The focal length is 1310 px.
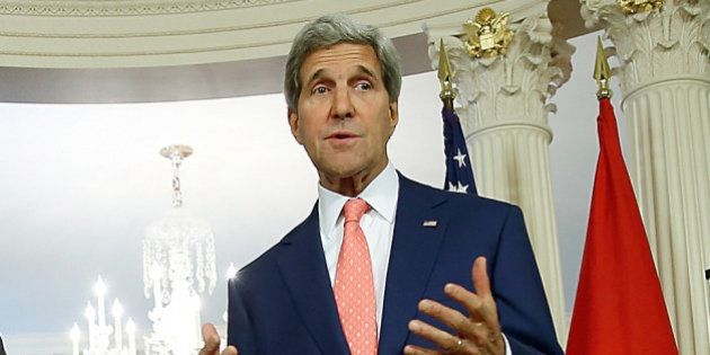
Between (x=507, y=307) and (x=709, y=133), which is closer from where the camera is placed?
(x=507, y=307)

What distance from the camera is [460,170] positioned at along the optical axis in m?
6.62

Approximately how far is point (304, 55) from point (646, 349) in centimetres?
325

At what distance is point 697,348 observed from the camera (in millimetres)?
6746

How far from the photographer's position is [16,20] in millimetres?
8961

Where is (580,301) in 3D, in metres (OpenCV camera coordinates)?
(1.00, 0.55, 5.80)

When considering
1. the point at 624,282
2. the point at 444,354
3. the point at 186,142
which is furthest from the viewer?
the point at 186,142

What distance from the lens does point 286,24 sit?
8914mm

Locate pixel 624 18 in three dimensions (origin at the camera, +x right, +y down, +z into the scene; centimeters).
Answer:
(153, -90, 742)

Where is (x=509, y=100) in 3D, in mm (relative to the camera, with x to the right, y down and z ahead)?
(943, -466, 7945)

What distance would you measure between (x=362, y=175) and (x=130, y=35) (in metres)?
6.64

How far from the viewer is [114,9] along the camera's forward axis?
9125mm

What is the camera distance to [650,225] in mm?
7031

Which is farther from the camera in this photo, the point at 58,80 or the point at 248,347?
the point at 58,80

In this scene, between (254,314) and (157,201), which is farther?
(157,201)

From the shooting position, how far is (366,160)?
2686 mm

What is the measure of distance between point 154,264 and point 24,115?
2.69m

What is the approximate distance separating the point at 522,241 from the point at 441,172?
10521mm

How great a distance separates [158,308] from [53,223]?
173cm

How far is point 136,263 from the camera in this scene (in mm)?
15453

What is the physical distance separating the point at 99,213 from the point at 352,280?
1175cm

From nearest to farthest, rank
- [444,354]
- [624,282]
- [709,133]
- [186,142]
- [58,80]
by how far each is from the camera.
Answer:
[444,354] < [624,282] < [709,133] < [58,80] < [186,142]

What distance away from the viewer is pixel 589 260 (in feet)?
19.4
